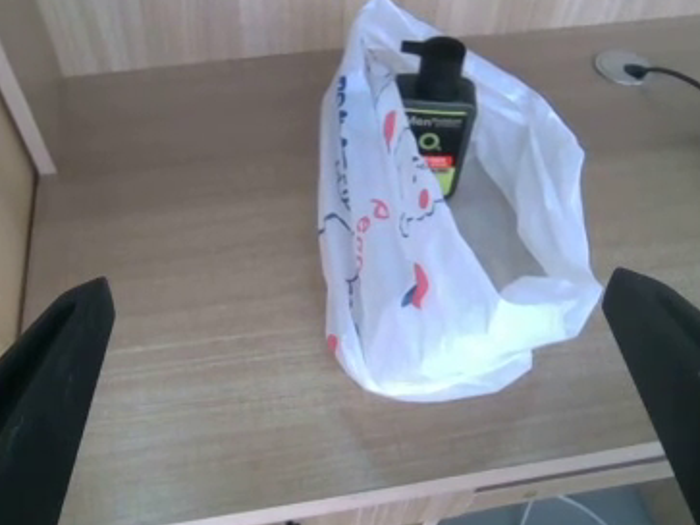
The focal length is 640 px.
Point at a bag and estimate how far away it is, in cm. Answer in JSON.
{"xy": [452, 234], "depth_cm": 33.6}
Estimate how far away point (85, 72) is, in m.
0.630
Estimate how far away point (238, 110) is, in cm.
59.9
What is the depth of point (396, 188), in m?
0.385
